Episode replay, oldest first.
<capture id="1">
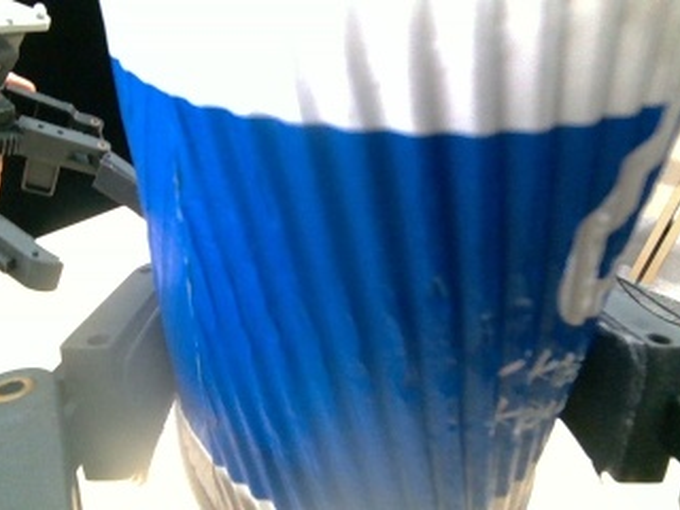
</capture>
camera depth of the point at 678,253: 151.4 cm
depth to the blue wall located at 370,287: 4.6 cm
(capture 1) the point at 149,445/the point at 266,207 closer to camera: the point at 266,207
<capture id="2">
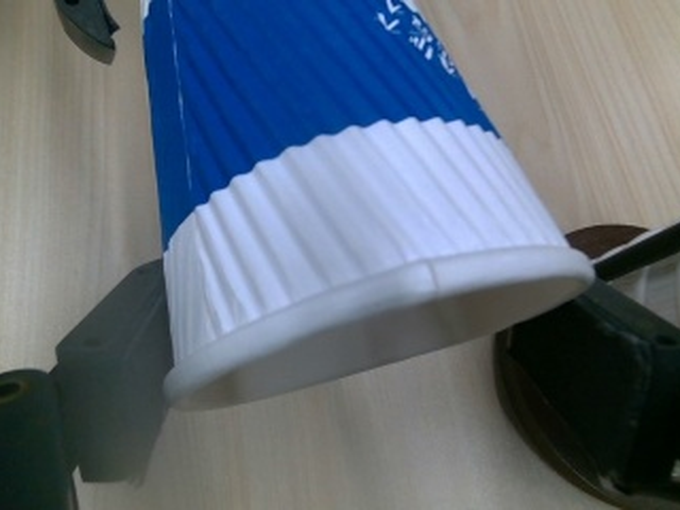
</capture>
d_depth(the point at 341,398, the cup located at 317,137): 11.4 cm
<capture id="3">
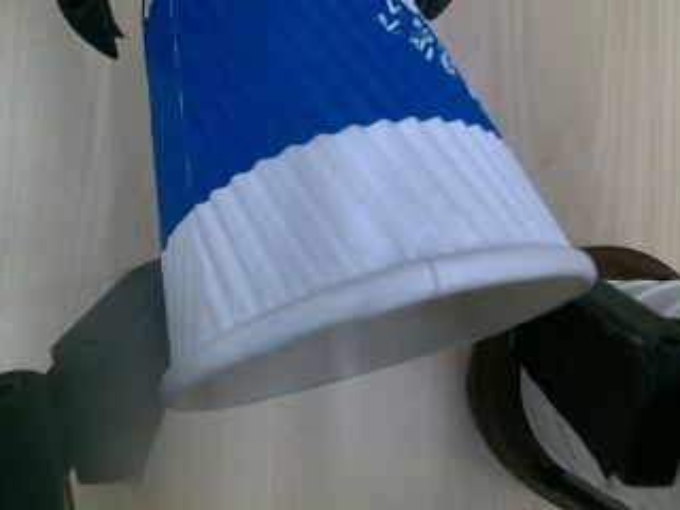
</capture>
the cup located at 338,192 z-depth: 5.2 cm
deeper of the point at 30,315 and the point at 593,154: the point at 593,154
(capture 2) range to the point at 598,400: 7.5 cm
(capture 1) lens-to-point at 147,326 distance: 7.1 cm
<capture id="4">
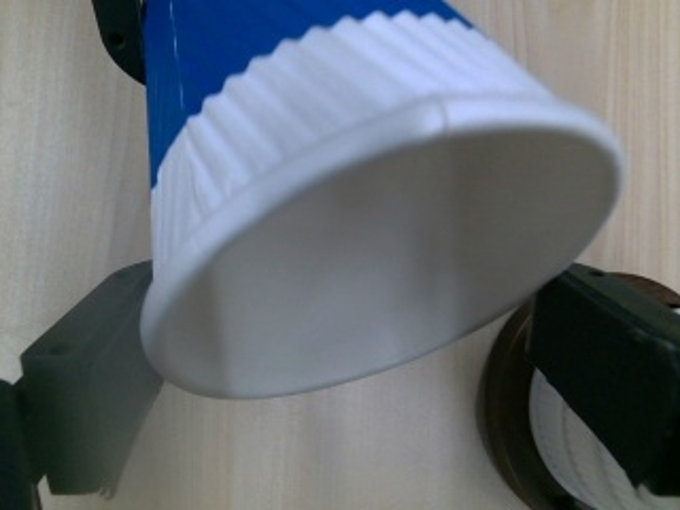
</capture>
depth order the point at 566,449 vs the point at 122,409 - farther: the point at 566,449
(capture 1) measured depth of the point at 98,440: 6.5 cm
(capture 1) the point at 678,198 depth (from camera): 142.6 cm
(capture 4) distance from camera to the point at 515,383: 18.1 cm
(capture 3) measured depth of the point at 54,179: 15.8 cm
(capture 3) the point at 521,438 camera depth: 17.8 cm
